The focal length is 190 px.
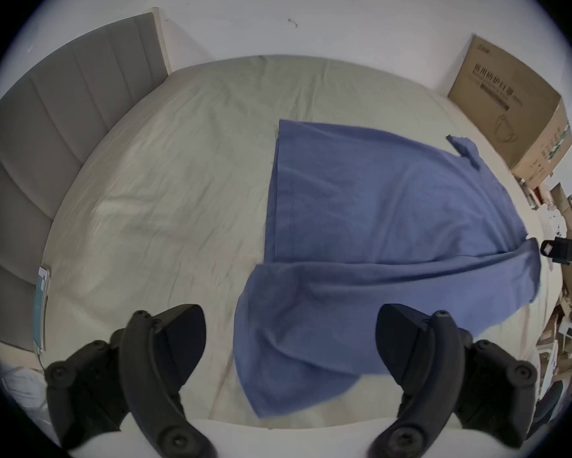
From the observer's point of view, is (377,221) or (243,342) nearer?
(243,342)

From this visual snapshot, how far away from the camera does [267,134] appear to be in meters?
0.271

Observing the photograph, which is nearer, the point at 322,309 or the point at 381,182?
the point at 322,309

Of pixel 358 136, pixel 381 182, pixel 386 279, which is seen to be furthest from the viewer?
pixel 358 136

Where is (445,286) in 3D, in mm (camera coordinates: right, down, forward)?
(199, 73, 169)

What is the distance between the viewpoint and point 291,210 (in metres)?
0.208

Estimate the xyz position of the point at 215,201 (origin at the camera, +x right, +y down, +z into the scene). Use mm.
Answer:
(-85, -32, 211)

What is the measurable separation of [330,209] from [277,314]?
0.421 feet

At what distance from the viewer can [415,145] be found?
289 millimetres

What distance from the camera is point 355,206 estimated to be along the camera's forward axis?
0.214m

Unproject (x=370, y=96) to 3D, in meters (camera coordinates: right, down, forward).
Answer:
(0.225, -0.355, 0.380)

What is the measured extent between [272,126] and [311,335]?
305mm

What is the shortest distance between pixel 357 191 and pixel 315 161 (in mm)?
71

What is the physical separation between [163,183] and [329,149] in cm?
24.9

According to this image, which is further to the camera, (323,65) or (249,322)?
(323,65)

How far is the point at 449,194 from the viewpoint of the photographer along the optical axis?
0.236 metres

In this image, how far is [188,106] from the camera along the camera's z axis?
0.331 meters

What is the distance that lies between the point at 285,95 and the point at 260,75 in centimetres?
18.0

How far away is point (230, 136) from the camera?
0.881ft

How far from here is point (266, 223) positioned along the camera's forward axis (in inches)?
7.84

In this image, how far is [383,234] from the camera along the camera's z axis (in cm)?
19.8

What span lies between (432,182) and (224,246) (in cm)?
33.1

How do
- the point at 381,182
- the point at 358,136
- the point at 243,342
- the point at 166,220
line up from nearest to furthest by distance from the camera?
the point at 243,342, the point at 166,220, the point at 381,182, the point at 358,136
